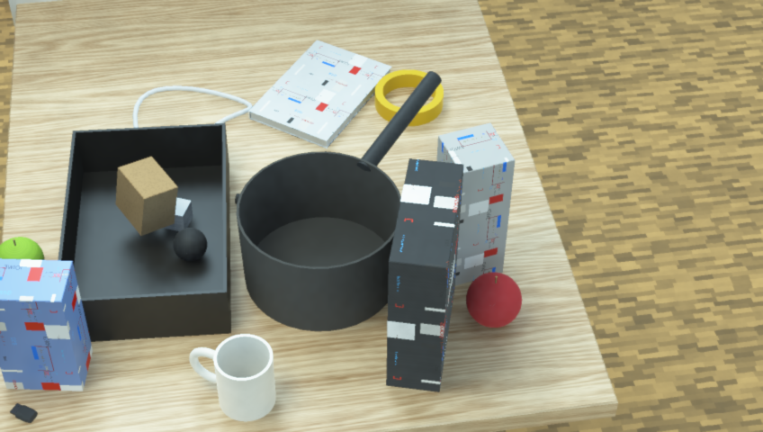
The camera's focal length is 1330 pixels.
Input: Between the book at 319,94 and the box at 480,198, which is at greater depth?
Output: The farther one is the book.
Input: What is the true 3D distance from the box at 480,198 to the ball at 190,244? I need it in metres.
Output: Around 0.37 meters, point to point.
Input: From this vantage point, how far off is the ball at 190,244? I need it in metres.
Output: Around 1.65 meters.
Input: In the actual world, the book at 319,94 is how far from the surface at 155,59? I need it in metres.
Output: 0.27 meters or so.
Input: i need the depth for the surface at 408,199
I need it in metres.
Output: About 1.46 meters.
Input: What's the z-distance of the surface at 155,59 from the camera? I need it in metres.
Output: Somewhere near 1.97 meters.
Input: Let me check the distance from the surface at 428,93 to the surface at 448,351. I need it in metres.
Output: Straight line: 0.35 meters.
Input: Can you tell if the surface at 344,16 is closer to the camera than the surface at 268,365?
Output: no
